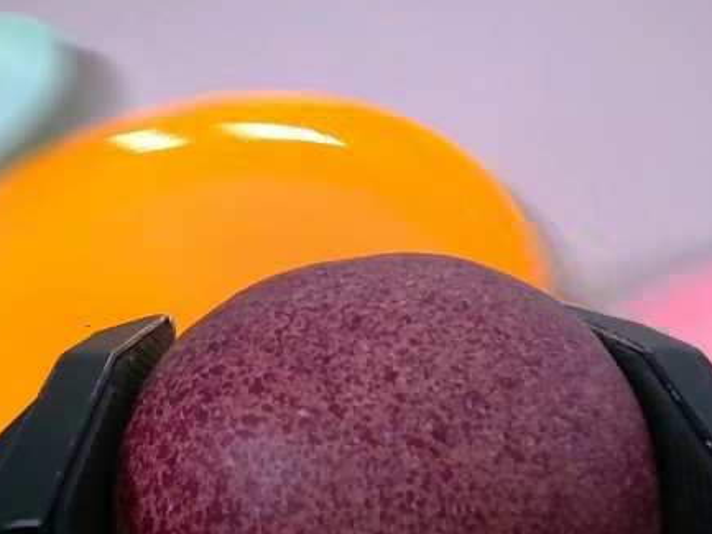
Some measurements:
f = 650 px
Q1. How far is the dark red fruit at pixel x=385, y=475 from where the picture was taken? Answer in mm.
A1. 60 millimeters.

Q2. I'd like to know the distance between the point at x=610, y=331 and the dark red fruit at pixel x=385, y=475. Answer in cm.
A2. 4.3 centimeters.

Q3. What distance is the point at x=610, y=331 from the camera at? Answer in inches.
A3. 3.4 inches.

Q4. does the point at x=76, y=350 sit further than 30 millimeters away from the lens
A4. Yep.

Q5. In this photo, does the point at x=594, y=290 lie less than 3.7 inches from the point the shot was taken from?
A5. Nope.

